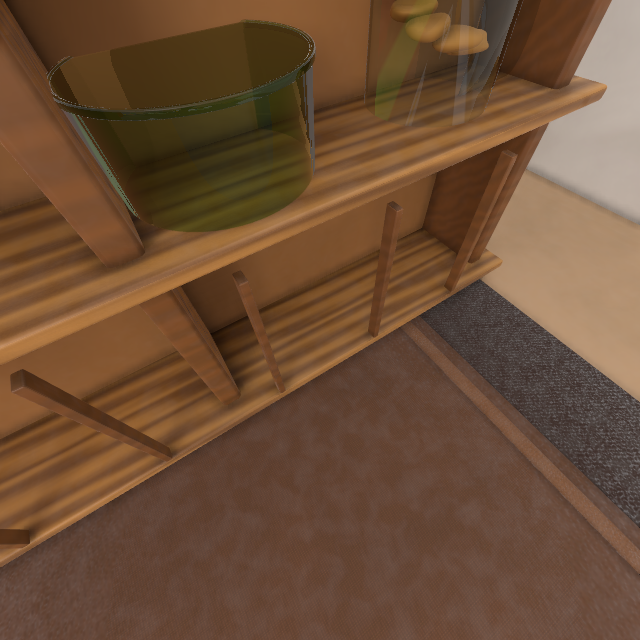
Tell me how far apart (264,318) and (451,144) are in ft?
2.10

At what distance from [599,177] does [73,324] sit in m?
1.79

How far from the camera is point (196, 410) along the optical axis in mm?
783

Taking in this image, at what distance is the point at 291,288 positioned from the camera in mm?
975

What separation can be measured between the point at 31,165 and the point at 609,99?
5.632ft

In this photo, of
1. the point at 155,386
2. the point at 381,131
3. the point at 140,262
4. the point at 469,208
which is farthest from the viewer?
the point at 469,208

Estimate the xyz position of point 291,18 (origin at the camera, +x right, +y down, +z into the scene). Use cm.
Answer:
(-4.6, -48.7, 50.1)

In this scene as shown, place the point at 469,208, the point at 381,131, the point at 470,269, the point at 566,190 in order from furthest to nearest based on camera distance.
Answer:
the point at 566,190 → the point at 470,269 → the point at 469,208 → the point at 381,131

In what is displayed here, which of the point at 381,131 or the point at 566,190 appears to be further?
the point at 566,190

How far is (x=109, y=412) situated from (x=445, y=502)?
2.778 ft

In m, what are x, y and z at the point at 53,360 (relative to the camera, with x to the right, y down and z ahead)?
(-0.596, 0.091, 0.693)

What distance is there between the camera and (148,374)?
84.8cm

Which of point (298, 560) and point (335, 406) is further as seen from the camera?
point (335, 406)

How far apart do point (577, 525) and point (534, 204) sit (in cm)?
120.9

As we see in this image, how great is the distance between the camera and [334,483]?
0.74 meters

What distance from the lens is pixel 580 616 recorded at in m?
0.59

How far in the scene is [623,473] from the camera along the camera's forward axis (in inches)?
28.45

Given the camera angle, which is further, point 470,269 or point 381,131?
point 470,269

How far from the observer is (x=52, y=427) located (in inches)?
30.49

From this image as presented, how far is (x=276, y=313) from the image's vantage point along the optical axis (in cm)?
94.8

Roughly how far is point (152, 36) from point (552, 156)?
1.61 meters

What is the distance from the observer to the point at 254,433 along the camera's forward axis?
0.82m

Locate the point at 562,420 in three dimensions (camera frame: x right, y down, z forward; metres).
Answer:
(0.623, 0.258, 0.797)
